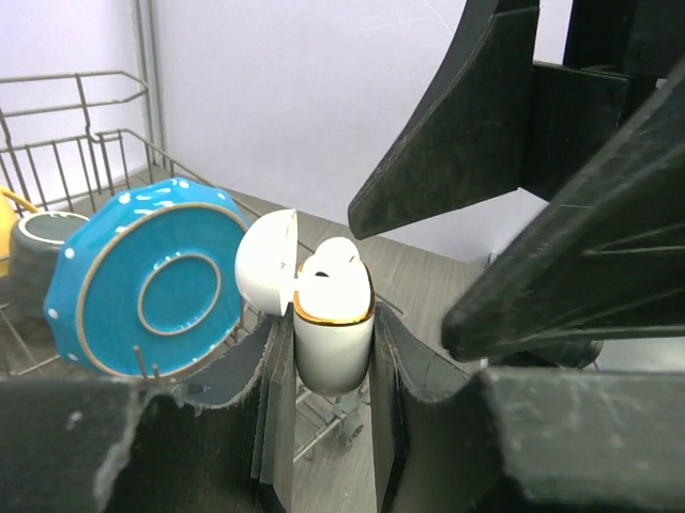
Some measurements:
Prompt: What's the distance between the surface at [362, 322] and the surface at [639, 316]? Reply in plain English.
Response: Approximately 0.069 m.

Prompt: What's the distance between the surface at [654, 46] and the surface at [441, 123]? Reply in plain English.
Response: Approximately 0.061 m.

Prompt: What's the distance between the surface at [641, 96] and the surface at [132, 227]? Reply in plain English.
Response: Approximately 0.310 m.

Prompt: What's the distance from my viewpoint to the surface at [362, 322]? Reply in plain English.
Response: Close to 0.109 m.

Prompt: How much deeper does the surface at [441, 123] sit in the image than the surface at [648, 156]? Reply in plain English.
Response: Roughly 0.066 m farther from the camera.

